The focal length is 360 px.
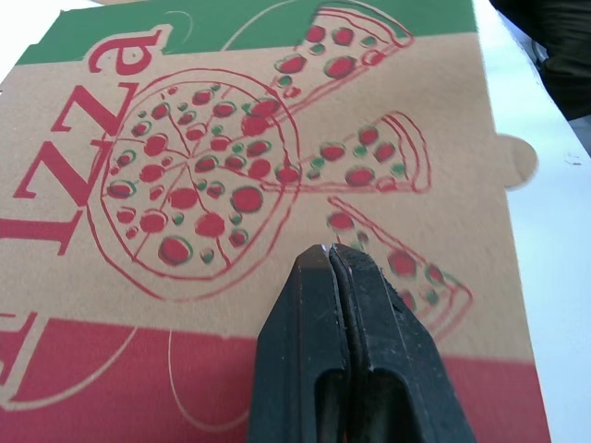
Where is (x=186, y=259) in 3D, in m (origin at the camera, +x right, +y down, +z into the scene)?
(-0.033, 0.011, 0.112)

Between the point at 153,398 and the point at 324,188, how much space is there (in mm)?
76

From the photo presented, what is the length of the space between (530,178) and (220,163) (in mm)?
98

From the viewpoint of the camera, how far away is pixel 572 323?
0.286 feet

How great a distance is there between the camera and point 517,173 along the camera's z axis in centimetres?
10.8

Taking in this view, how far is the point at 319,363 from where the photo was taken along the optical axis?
58 millimetres

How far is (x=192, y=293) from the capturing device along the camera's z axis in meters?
0.106

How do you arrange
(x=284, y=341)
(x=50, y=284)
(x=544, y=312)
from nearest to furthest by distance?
(x=284, y=341), (x=544, y=312), (x=50, y=284)

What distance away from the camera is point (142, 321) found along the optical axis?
10.4cm

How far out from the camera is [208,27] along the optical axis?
167mm

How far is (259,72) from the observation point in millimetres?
147

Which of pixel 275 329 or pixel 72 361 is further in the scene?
pixel 72 361

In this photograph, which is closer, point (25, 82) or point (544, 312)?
point (544, 312)

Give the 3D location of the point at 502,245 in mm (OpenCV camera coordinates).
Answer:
(56, 6, 98)

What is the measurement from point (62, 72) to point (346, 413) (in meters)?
0.188

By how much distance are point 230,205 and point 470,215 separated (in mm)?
73

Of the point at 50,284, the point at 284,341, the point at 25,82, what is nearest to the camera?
the point at 284,341

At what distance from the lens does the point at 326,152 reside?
123 mm

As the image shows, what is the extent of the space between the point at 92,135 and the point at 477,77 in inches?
5.79

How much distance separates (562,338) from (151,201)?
4.89 inches

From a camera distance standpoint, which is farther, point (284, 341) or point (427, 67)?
point (427, 67)

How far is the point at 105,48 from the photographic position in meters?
0.171

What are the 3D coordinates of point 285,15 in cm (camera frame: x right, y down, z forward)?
(-0.5, -9.4, 16.2)
